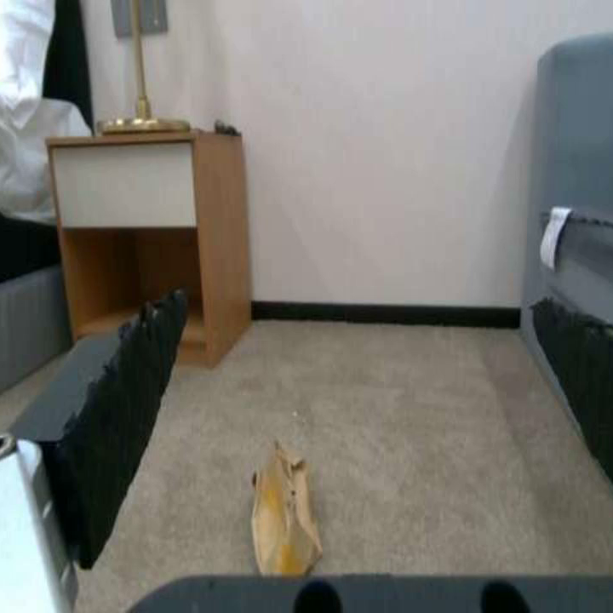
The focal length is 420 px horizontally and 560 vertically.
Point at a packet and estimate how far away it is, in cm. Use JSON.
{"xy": [286, 515], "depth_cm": 54.7}
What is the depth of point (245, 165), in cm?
128.8
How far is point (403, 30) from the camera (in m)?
1.142
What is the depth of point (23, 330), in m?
1.016
